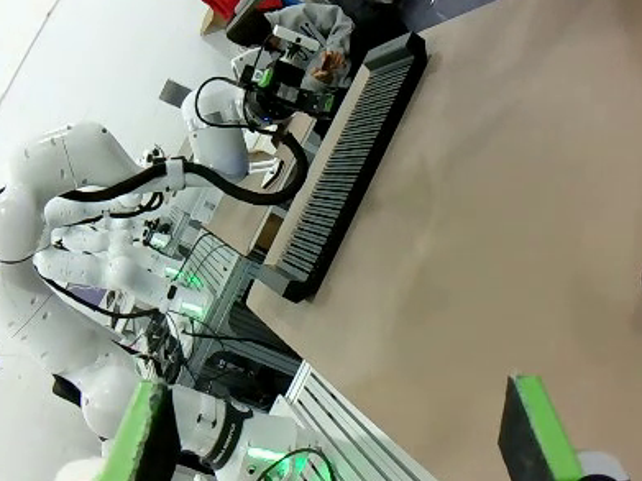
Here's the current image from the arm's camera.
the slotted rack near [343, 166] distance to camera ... 986 mm
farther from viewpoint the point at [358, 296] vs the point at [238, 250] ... the point at [238, 250]
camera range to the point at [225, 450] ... 1000 mm
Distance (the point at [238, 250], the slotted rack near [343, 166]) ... 1206 mm
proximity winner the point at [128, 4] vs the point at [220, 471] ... the point at [220, 471]
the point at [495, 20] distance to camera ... 775 mm
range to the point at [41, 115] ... 4714 mm
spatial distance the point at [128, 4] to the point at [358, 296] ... 4940 mm
